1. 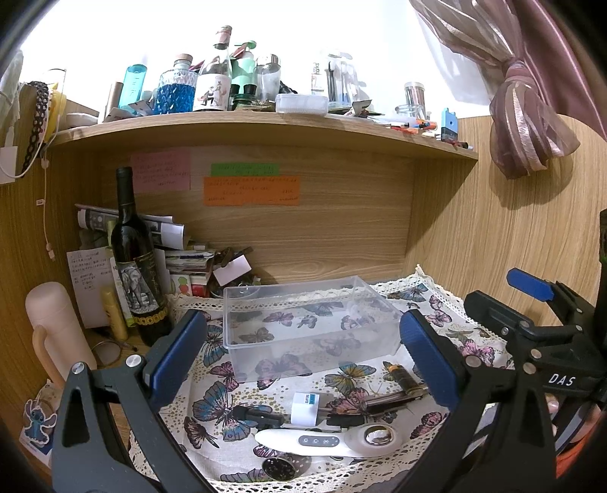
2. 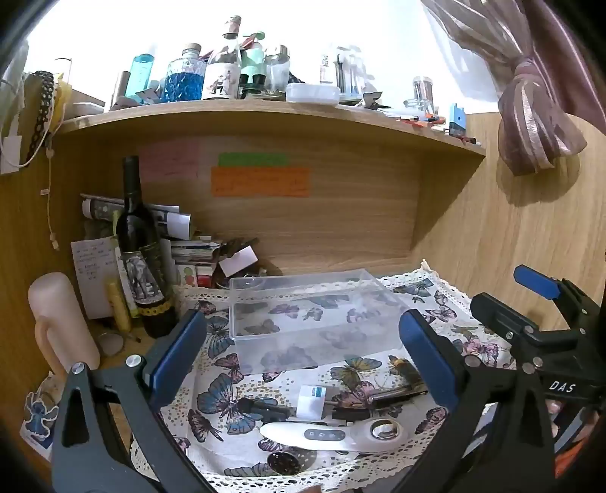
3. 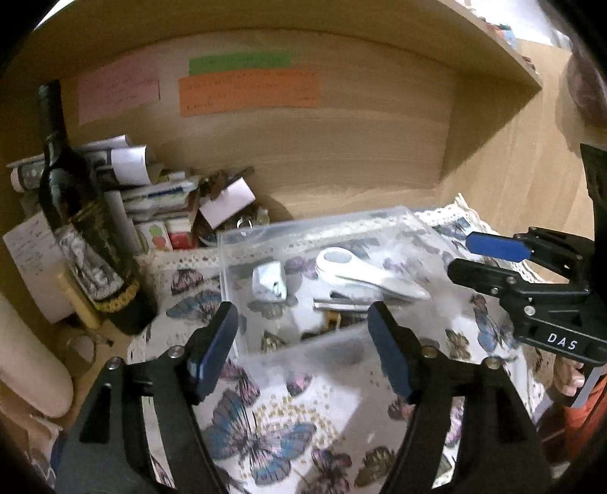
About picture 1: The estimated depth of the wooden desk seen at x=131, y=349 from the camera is two hundred ninety millimetres.
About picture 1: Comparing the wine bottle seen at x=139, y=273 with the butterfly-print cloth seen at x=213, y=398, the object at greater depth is the wine bottle.
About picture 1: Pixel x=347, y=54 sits four hundred four millimetres from the camera.
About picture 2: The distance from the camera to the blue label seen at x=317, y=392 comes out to two hundred seventeen millimetres.
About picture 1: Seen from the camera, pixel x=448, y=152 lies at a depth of three hundred thirty-seven millimetres.
